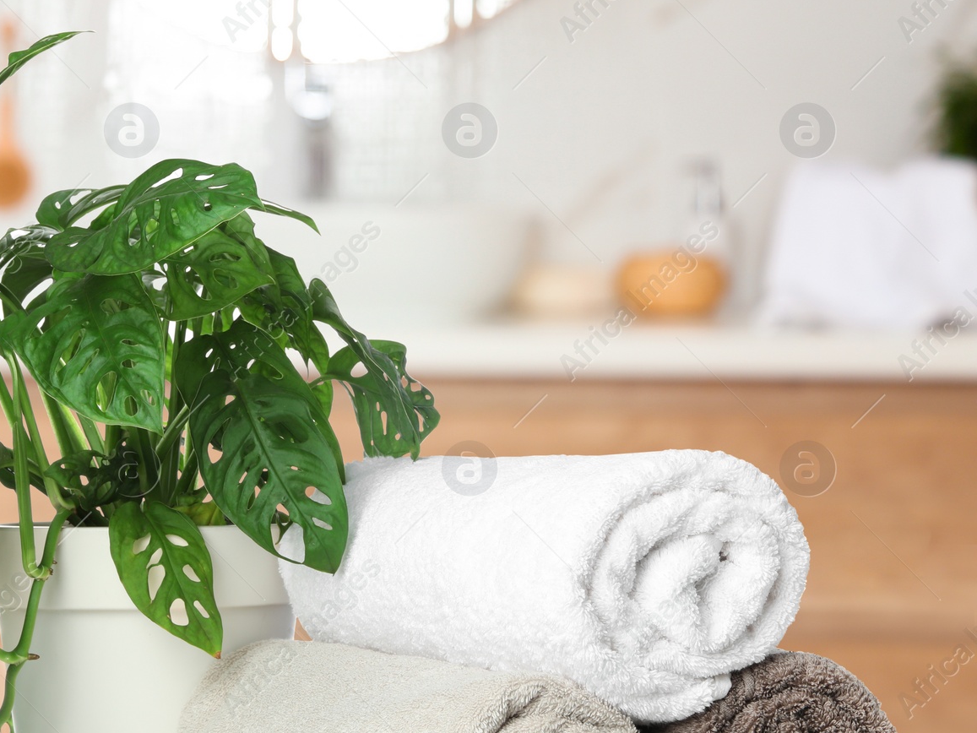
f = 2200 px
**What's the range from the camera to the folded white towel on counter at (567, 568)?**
about 87.9 cm

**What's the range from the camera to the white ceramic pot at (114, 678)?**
about 104.4 cm

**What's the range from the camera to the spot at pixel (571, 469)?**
about 92.1 cm

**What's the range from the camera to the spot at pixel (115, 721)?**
about 104.2 cm

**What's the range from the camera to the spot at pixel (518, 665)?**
about 90.6 cm

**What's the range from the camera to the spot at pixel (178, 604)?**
about 103.9 cm

